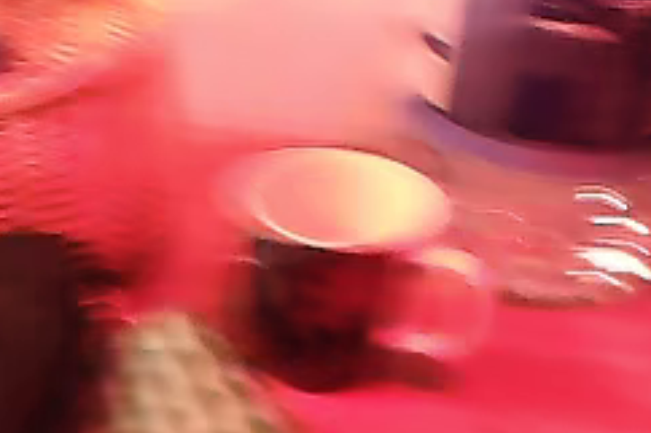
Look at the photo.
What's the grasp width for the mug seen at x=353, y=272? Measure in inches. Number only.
3.1

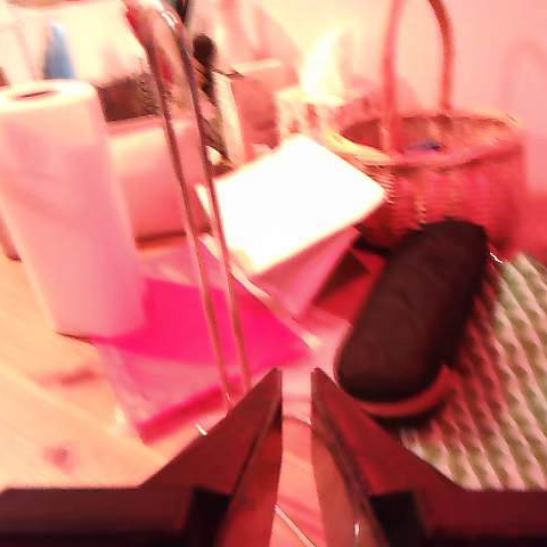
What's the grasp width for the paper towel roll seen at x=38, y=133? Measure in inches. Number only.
3.9

